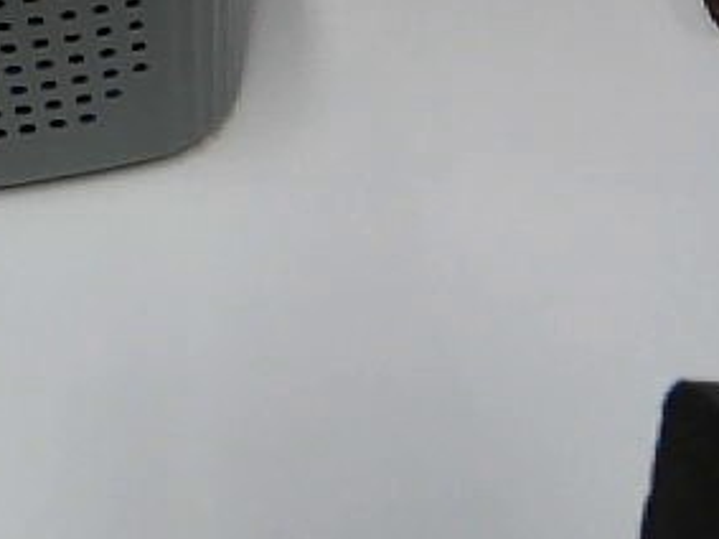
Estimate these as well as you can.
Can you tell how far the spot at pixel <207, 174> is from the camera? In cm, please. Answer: It's about 43.9cm away.
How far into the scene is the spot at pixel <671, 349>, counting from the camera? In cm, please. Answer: It's about 40.9cm away.
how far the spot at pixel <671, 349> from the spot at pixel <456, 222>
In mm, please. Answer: roughly 78mm
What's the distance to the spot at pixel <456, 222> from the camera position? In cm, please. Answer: I'd estimate 43.1cm.
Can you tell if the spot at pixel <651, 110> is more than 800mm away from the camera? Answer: no
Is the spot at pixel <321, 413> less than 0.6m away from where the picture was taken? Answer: yes
